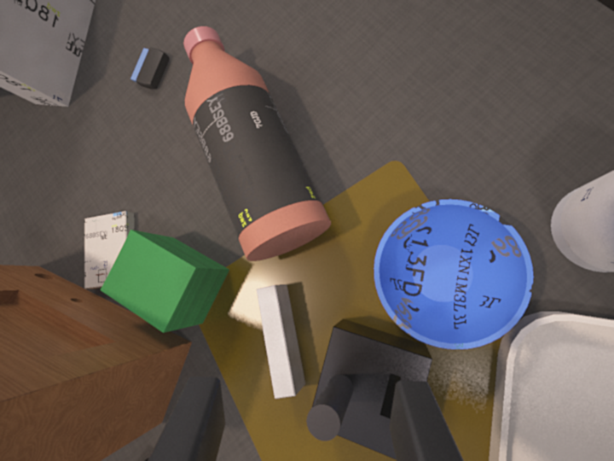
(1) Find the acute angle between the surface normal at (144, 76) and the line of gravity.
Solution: 1°
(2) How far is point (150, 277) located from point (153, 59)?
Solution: 214 millimeters
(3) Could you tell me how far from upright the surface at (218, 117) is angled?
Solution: 84°
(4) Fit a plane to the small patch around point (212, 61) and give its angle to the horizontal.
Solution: 32°
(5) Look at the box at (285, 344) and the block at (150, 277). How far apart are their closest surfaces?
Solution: 39 millimeters
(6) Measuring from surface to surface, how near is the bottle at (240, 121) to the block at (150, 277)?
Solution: 32 millimeters
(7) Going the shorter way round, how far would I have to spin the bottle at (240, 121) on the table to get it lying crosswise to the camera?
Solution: 65°
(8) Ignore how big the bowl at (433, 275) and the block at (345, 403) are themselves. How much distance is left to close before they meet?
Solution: 7 millimeters
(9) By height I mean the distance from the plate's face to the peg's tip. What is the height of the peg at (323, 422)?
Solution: 54 millimeters
